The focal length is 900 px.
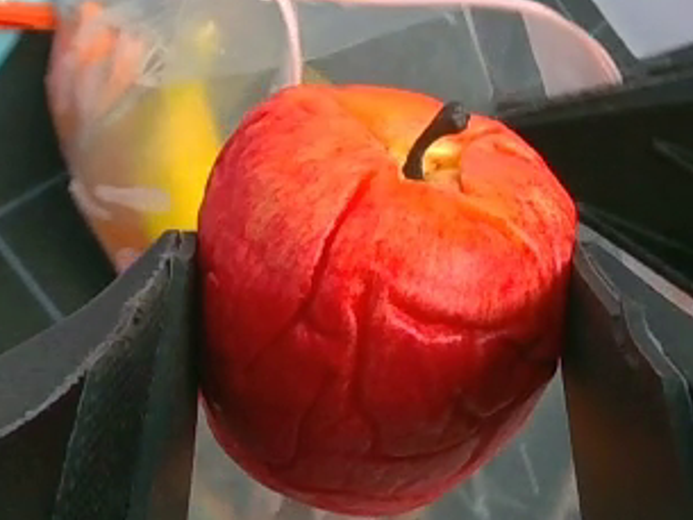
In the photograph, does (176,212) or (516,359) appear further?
(176,212)

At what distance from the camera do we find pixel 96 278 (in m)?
0.400

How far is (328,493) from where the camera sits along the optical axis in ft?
0.433

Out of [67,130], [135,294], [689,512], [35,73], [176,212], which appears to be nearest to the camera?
[689,512]

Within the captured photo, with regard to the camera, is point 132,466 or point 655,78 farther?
point 655,78

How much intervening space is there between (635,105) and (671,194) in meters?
0.022

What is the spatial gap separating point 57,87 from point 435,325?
31.1cm

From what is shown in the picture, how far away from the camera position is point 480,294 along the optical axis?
116mm

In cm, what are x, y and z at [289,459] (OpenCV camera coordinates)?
(-0.8, 2.7, 12.8)

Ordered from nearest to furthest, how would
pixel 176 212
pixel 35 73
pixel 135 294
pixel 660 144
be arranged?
pixel 135 294 → pixel 660 144 → pixel 176 212 → pixel 35 73

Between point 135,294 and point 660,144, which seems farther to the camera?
point 660,144

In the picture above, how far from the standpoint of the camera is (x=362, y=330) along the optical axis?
11.4cm

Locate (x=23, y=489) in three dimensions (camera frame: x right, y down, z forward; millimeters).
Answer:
(-24, 17, 72)

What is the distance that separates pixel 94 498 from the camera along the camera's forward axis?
88mm

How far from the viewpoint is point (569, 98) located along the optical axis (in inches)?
7.01

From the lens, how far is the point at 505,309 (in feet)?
0.385

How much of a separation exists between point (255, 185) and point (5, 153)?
30.5 centimetres

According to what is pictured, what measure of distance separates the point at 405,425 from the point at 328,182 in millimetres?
33

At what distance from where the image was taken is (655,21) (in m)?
0.676

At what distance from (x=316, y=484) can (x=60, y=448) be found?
0.187ft

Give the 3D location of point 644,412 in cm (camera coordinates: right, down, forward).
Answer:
(3.1, 1.6, 9.4)

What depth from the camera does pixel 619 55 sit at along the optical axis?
2.088 feet

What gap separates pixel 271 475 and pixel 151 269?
34mm
